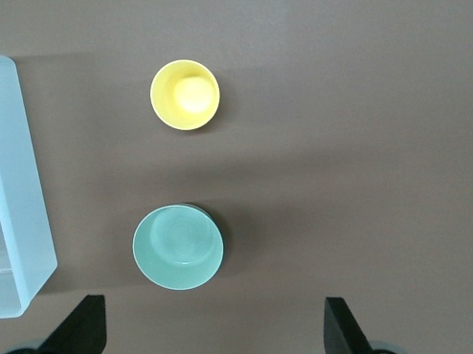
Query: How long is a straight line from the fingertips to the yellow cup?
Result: 13.6 inches
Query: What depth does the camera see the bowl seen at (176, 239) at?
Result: 20.5 inches
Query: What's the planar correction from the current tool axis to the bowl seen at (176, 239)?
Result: left by 3.1 inches / down by 3.0 inches
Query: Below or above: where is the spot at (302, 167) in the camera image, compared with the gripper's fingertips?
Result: above
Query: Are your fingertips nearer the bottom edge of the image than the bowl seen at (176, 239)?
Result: yes
